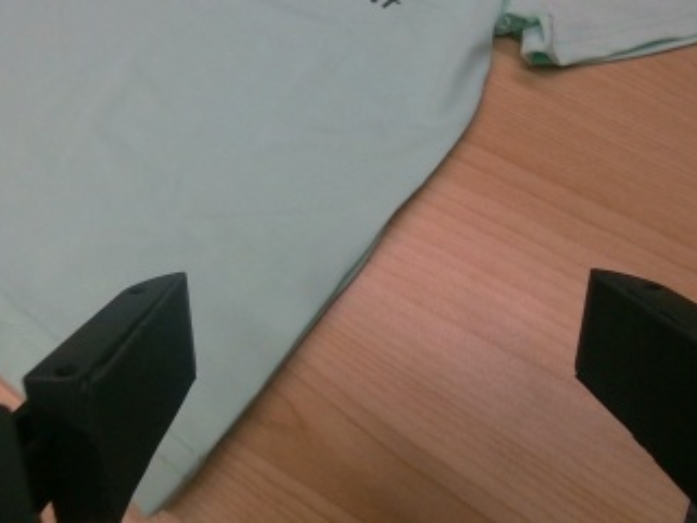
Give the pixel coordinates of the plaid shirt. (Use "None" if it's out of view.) None
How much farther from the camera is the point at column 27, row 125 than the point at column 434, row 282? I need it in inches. 1.0
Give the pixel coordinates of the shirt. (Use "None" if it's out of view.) column 149, row 153
